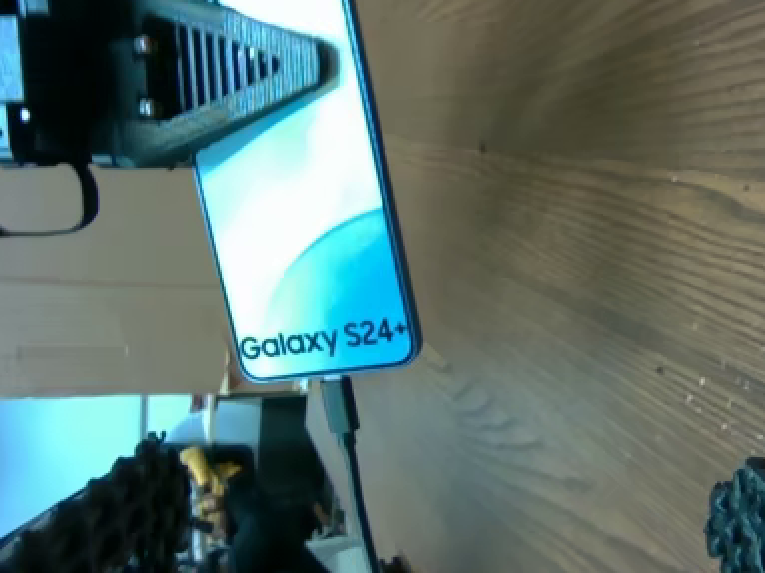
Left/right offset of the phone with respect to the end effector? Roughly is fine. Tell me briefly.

Close to 0.06 metres left.

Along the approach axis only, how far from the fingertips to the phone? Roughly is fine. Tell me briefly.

Approx. 0.15 metres.

